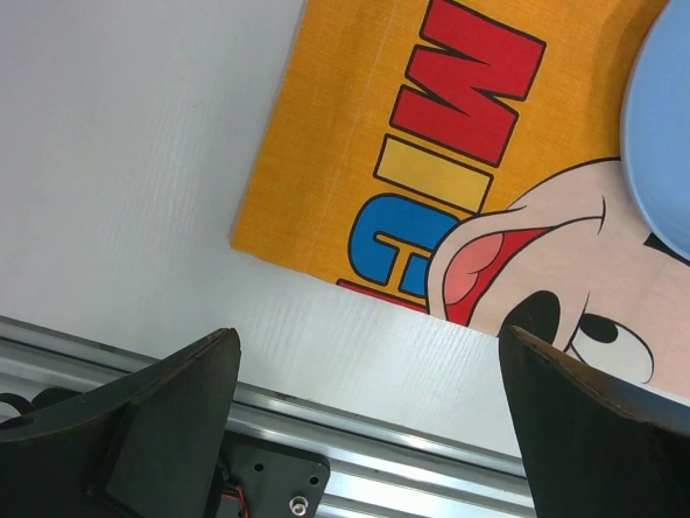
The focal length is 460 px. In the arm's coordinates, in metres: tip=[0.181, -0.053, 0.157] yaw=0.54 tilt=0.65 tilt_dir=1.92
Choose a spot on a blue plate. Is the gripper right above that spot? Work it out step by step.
Blue plate: at (676, 133)
Spot straight below the gripper: (338, 259)
Error right in the picture ≈ 0.217 m
Error up in the picture ≈ 0.075 m
Picture right, in the arm's axes = (cos(yaw), sin(yaw)) = (cos(0.54), sin(0.54)) = (0.858, 0.514)
Picture up, in the arm's axes = (-sin(yaw), cos(yaw)) = (-0.514, 0.858)
Move = error right · picture right + error up · picture up = 0.217 · (0.858, 0.514) + 0.075 · (-0.514, 0.858) = (0.148, 0.176) m
Goal = tip + move = (0.181, -0.053) + (0.148, 0.176) = (0.329, 0.123) m
Distance to move = √(0.148² + 0.176²) = 0.230 m
Lined up (within 0.02 m)? 0.230 ≥ 0.02, so no
